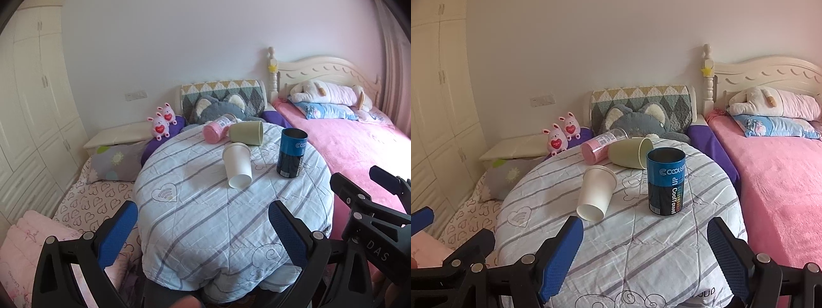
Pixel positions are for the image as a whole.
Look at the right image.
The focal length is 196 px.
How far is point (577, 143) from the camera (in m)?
1.08
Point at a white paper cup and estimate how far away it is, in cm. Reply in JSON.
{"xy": [596, 193], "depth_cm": 34.8}
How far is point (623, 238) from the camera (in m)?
0.31
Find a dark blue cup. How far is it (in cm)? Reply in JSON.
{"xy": [666, 181], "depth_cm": 31.2}
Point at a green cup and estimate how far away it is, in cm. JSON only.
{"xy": [630, 152], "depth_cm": 46.8}
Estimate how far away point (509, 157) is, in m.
1.30
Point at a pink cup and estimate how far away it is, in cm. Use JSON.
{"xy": [597, 148], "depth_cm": 51.7}
